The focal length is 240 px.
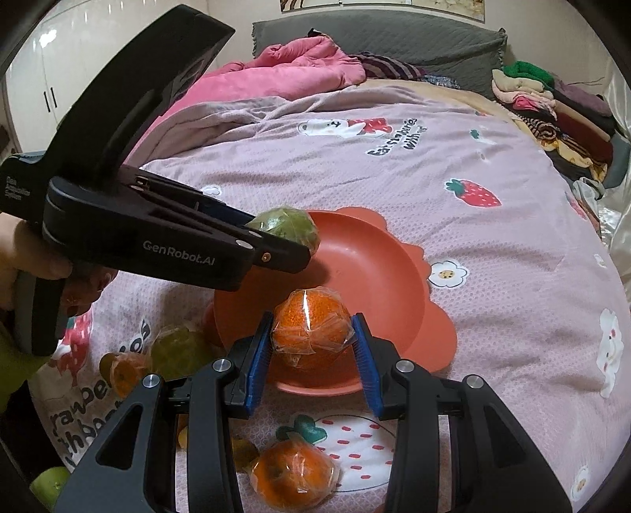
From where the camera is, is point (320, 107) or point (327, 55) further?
point (327, 55)

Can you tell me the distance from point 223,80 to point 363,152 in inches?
17.68

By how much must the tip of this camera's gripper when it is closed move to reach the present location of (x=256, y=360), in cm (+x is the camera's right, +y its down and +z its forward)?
(-2.2, 0.0, -4.8)

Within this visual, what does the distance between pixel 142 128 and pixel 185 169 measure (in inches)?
10.98

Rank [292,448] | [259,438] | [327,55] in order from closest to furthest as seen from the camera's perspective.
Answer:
[292,448] < [259,438] < [327,55]

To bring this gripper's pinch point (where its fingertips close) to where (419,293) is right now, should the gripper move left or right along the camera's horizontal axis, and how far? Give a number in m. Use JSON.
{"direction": "right", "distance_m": 0.065}

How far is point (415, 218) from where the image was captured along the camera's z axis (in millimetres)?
209

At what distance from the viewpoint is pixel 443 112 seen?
0.502 m

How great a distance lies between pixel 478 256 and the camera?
0.552ft

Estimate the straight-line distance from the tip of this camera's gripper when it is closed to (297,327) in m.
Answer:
0.035

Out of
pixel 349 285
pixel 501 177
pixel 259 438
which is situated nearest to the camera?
pixel 259 438

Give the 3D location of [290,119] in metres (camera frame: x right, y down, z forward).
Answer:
(-0.042, -0.271, 0.412)

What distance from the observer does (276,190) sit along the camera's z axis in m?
0.260

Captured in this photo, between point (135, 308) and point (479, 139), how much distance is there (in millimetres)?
627

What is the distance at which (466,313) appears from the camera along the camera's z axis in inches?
5.37

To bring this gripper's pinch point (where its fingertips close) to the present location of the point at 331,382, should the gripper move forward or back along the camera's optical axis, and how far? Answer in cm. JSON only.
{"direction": "back", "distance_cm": 2.7}

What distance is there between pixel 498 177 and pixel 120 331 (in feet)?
1.615

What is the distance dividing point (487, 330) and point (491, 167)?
30.1 centimetres

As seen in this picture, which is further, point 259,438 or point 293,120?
point 293,120

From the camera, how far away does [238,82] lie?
1.533ft

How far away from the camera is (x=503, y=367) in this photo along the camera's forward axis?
0.114 metres

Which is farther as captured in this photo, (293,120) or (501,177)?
(293,120)

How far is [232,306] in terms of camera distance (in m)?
0.142

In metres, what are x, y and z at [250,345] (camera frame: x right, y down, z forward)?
(-0.025, 0.034, 0.090)

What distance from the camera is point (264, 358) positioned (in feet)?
0.293

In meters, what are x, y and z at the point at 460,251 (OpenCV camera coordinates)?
(0.122, -0.007, 0.174)

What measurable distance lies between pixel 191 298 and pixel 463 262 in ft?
0.728
